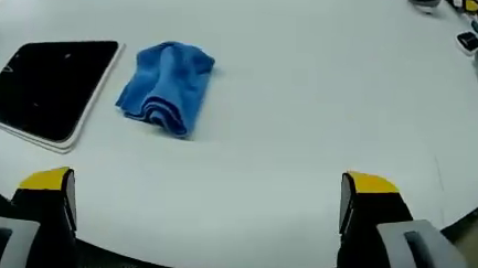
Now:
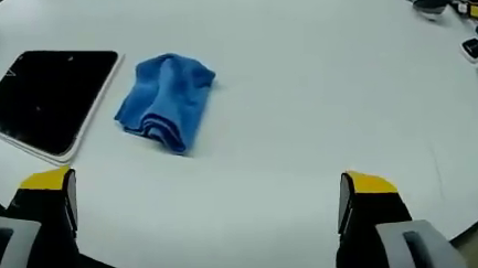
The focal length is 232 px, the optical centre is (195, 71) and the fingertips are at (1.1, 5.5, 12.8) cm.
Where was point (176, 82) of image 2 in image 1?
[177, 68]
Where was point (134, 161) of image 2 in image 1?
[135, 147]
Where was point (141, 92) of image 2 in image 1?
[142, 79]
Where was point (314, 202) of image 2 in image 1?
[314, 194]
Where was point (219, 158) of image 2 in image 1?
[219, 144]
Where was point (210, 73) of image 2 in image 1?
[209, 59]
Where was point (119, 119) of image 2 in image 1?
[120, 105]
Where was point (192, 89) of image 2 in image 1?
[193, 75]
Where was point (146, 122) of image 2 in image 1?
[147, 106]
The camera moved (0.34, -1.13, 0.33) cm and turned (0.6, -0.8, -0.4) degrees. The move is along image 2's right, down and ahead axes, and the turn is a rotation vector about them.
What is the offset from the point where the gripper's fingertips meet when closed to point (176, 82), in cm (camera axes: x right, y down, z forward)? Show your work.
In image 1: (177, 68)
Lens distortion: small
Corrected for the turn = (177, 68) rotated by (-0.6, 0.8, 0.4) degrees = (180, 70)
Parallax in y = 70 − 82 = -12 px
Pixels from centre = 70 − 71 = -1 px
Depth = (focal length × move down − pixels from centre × move ahead) / parallax = (232 × (-1.13) − (-1) × 0.33) / (-12) = (-262.16 − (-0.33)) / (-12) = -261.83 / (-12) = 21.8 cm
Right of the camera = (x − centre x) × depth / focal length = (176 − 195) × 21.8 / 232 = -1.8 cm
Down from the camera = (y − centre y) × depth / focal length = (82 − 71) × 21.8 / 232 = 1.0 cm
Offset = (right, down, depth) − fingertips = (-1.8, 1.0, 21.8) − (1.1, 5.5, 12.8) = (-2.9, -4.5, 9.0) cm
Is that point where the fingertips would close? no
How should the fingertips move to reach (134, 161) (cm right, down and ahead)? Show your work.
In image 1: (135, 147)
Lens distortion: too large to triangulate
Depth ≈ 18.9 cm
Right of the camera ≈ -5.4 cm
Down from the camera ≈ 8.0 cm
Offset = (right, down, depth) − fingertips = (-5.4, 8.0, 18.9) − (1.1, 5.5, 12.8) = (-6.5, 2.5, 6.1) cm
Is that point where the fingertips would close? no
